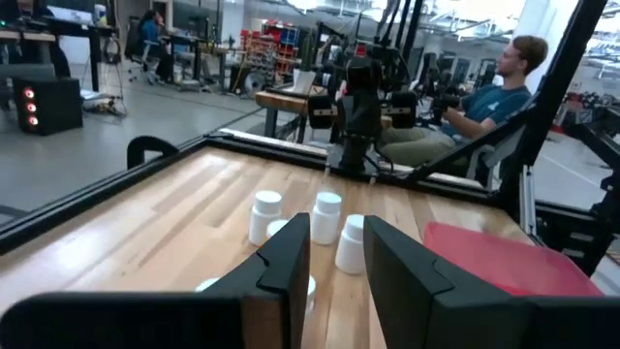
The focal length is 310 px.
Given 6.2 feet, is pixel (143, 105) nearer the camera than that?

no

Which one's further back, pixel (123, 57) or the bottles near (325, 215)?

pixel (123, 57)

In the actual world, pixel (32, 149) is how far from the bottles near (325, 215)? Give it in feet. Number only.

10.6

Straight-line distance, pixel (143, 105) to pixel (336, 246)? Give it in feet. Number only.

16.2

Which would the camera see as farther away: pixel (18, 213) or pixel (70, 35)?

pixel (70, 35)

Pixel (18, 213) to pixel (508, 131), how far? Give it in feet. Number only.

8.0

